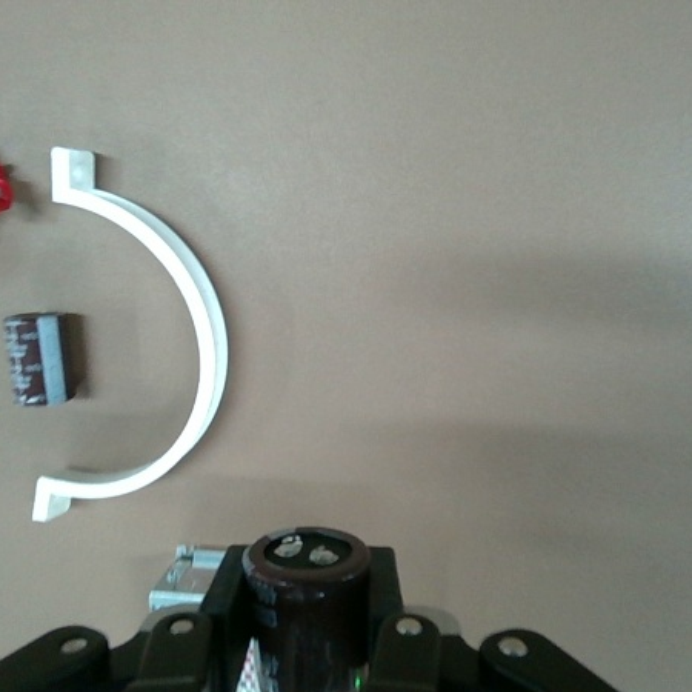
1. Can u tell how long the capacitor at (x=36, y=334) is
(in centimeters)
4.7 cm
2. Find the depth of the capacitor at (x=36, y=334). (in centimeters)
30.0 cm
